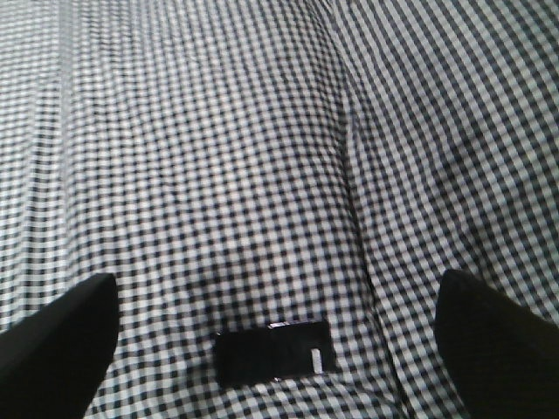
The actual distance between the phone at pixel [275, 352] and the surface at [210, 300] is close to 11 cm.
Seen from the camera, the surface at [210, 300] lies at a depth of 60 cm.
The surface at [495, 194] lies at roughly 62 cm from the camera.
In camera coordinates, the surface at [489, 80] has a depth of 66 cm.
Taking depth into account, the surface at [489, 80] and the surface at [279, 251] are 41 cm apart.
